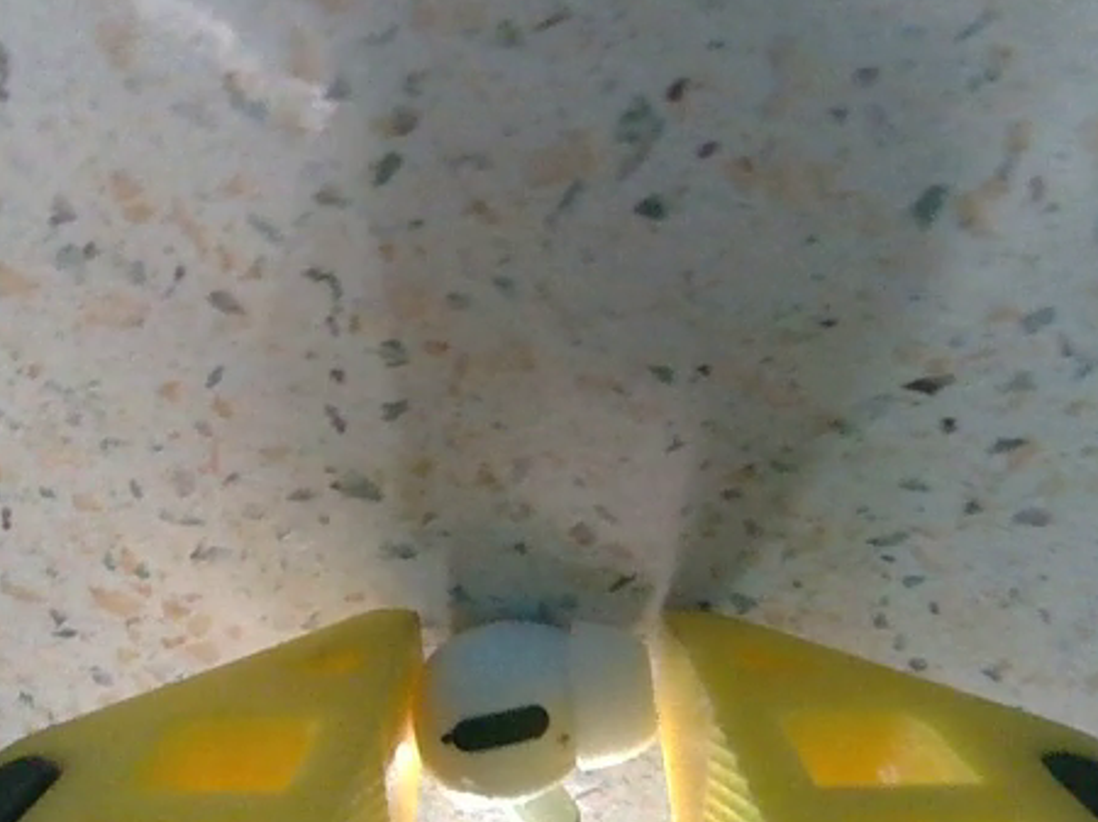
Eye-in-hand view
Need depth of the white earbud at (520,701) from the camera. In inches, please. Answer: The white earbud at (520,701) lies at roughly 3.2 in from the camera.
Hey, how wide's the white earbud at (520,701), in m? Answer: Width-wise, the white earbud at (520,701) comes in at 0.019 m.
